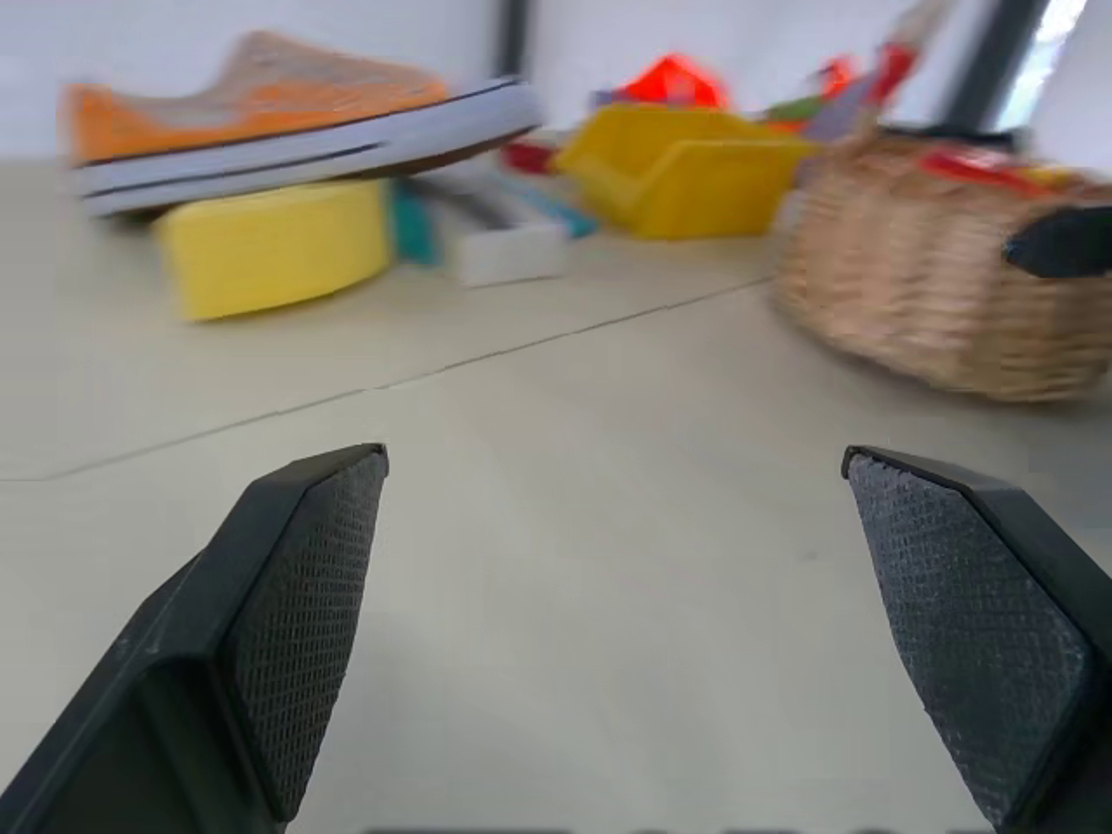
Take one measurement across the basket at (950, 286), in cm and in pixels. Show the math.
Physical size ≈ 10.0 cm
Opposite edges: (928, 381), (976, 183)
Apparent size = √((976 − 928)² + (381 − 183)²) = 204 px
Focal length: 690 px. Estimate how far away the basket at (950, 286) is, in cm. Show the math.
Depth = focal length × physical size / apparent size = 690 × 10.0 / 204 = 33.8 cm
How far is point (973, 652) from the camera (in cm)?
7.3
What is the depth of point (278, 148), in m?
0.381
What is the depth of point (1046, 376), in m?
0.349
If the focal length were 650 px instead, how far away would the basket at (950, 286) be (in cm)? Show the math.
Depth = focal length × physical size / apparent size = 650 × 10.0 / 204 = 31.9 cm
